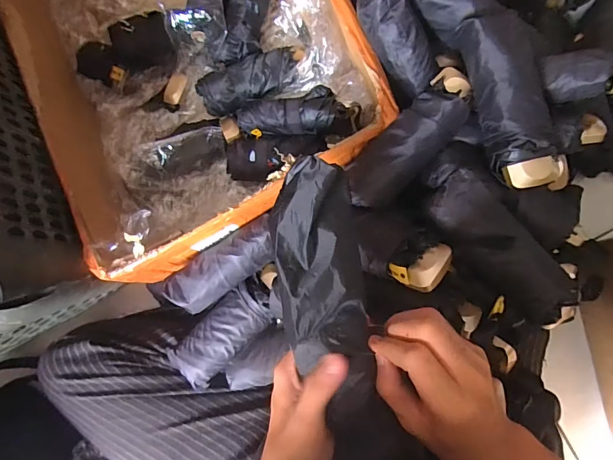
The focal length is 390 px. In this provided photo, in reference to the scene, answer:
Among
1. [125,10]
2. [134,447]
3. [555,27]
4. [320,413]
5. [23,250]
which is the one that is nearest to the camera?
[320,413]

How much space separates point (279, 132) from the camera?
0.56 m

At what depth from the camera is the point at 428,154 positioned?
398 millimetres

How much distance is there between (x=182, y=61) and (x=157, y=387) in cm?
45.4

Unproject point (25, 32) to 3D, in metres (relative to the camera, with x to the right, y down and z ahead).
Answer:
(-0.341, -0.240, 0.476)

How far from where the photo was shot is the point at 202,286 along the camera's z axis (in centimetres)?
44.9

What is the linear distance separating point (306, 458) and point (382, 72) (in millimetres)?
371

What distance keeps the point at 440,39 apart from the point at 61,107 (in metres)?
0.49

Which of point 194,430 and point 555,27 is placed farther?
point 555,27

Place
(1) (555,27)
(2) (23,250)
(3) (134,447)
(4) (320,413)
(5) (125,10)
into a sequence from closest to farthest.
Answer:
(4) (320,413) < (2) (23,250) < (3) (134,447) < (1) (555,27) < (5) (125,10)

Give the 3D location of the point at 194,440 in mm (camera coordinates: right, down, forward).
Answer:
(-133, 249, 466)

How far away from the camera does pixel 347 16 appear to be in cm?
43.3

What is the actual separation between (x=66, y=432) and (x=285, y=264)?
0.43 meters

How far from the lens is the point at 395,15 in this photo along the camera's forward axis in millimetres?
389

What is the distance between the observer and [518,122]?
35.8 centimetres

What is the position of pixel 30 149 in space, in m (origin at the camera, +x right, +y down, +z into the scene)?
(-0.304, -0.089, 0.433)

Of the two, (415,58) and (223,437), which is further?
(223,437)

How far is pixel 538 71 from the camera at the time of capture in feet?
1.22

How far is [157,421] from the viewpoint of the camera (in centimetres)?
47.0

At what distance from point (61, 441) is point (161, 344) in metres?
0.17

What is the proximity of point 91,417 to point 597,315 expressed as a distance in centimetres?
64.8

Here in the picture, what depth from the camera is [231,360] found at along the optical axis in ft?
1.57

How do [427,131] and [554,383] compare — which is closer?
[427,131]
